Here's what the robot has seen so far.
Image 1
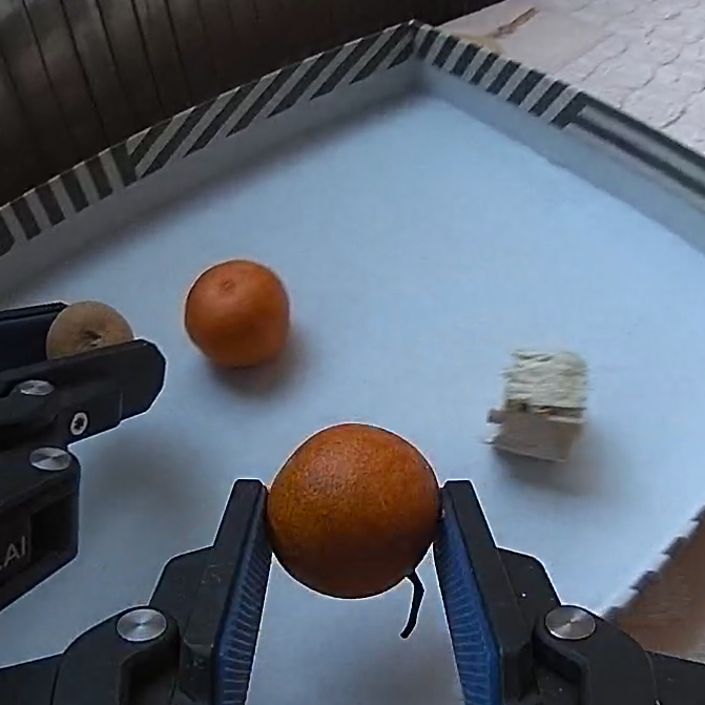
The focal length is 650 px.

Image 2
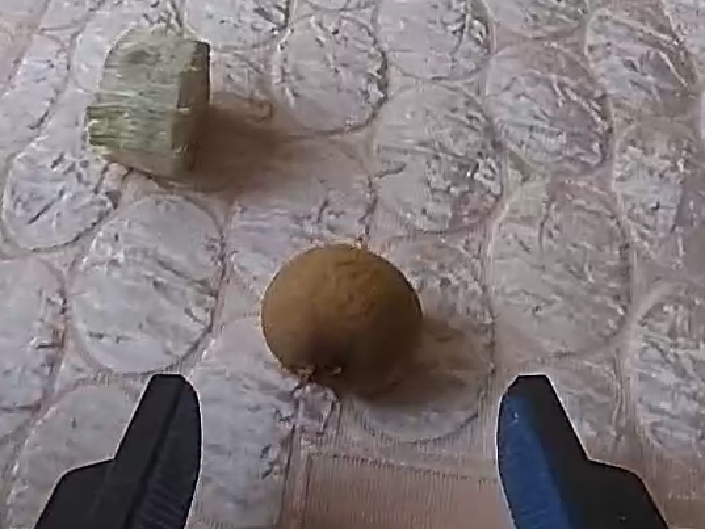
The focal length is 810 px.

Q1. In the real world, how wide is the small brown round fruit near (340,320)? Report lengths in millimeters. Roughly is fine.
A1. The small brown round fruit near (340,320): about 28mm.

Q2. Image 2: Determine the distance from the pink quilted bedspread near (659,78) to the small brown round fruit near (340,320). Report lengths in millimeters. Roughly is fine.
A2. It comes to 118mm.

